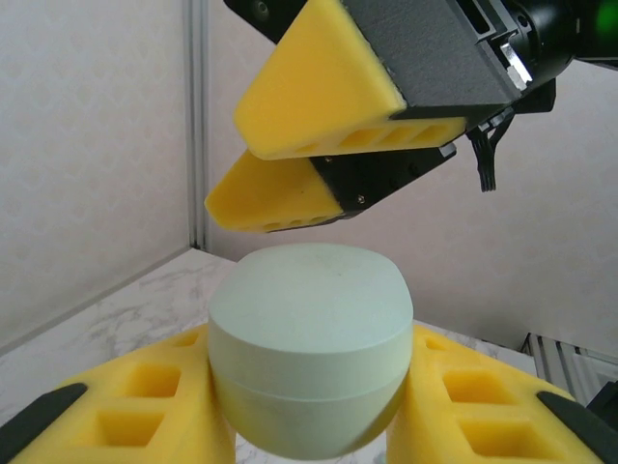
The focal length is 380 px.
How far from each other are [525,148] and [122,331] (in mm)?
694

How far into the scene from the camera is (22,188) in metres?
0.52

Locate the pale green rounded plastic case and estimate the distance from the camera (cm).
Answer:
(309,358), 5.7 cm

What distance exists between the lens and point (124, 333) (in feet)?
1.91

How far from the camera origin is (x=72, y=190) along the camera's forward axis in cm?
58.8

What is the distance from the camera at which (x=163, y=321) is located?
615mm

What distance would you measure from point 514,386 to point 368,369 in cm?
2.7

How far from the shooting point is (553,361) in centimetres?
61.8

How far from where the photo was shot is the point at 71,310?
2.056 ft

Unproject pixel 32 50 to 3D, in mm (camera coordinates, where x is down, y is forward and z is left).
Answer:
(-234, 484, 357)

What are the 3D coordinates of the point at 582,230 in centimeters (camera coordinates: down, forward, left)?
(-0.1, 59.5, -44.0)

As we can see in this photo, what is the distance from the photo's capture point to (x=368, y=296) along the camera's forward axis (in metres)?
0.07

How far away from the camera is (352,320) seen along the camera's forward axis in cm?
6.3

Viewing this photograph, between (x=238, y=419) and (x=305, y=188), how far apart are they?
0.395ft

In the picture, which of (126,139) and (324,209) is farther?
(126,139)

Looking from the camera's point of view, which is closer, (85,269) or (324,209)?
(324,209)

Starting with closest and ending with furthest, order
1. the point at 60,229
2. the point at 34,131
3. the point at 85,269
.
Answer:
the point at 34,131, the point at 60,229, the point at 85,269

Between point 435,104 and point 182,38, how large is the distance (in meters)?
0.77
